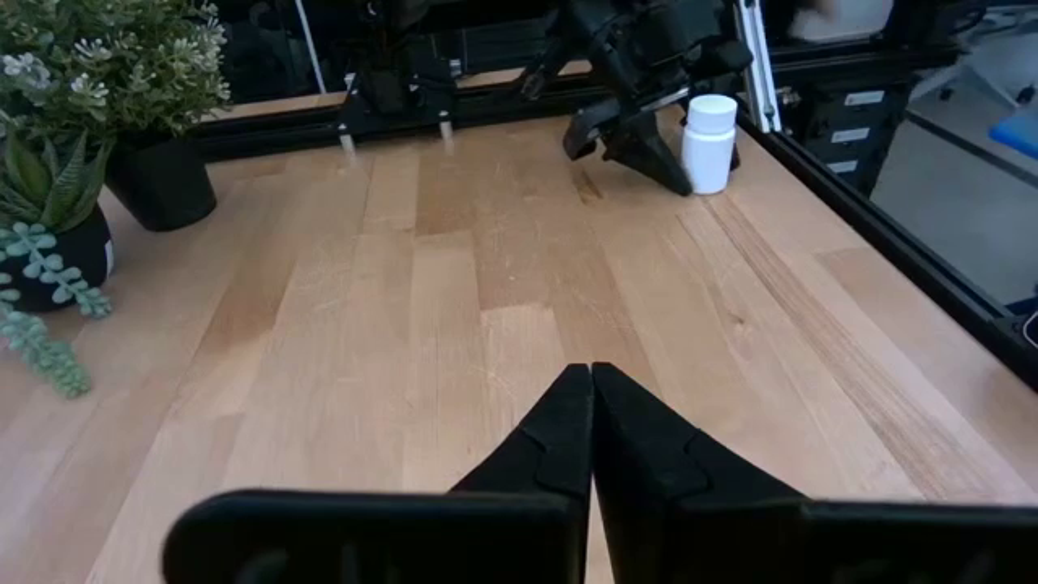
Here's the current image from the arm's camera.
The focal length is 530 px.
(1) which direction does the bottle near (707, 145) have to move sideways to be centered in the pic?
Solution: left
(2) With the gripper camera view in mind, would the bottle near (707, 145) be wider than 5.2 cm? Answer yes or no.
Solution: no
